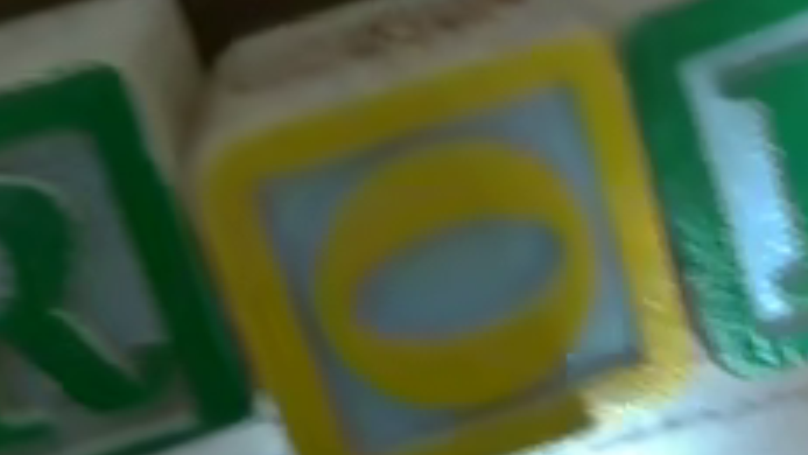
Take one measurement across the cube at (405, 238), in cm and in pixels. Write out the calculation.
Physical size ~ 2.9 cm
Edges: (228, 297), (643, 159)
Apparent size = sqrt((643 - 228)**2 + (297 - 159)**2) = 437 px
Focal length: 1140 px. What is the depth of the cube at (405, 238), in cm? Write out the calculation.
Distance from the camera = focal length * physical size / apparent size = 1140 * 2.9 / 437 = 7.6 cm
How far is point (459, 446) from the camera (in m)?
0.08
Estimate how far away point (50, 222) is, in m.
0.07
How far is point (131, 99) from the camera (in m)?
0.07
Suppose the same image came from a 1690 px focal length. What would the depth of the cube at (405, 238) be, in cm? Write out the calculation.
Distance from the camera = focal length * physical size / apparent size = 1690 * 2.9 / 437 = 11.2 cm
